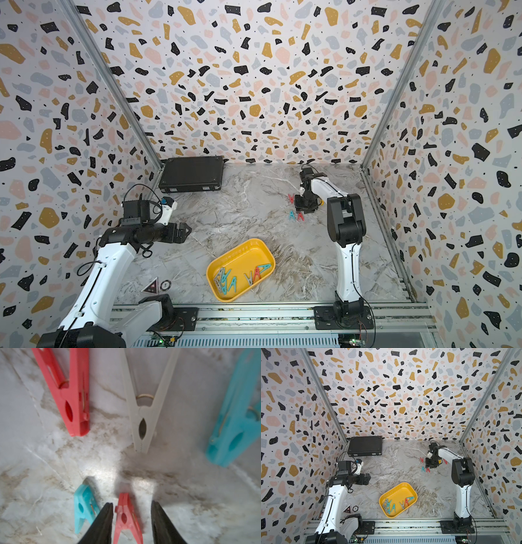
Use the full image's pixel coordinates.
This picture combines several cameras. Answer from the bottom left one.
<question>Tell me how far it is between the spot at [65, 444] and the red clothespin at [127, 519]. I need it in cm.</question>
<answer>8.0 centimetres</answer>
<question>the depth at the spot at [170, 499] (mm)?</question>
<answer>93 millimetres</answer>
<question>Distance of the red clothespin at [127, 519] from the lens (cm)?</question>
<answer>9.8 centimetres</answer>
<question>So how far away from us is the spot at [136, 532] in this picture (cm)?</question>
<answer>9.8 centimetres</answer>
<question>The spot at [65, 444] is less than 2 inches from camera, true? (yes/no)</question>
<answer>No</answer>
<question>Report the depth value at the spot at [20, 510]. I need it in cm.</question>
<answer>13.8 centimetres</answer>
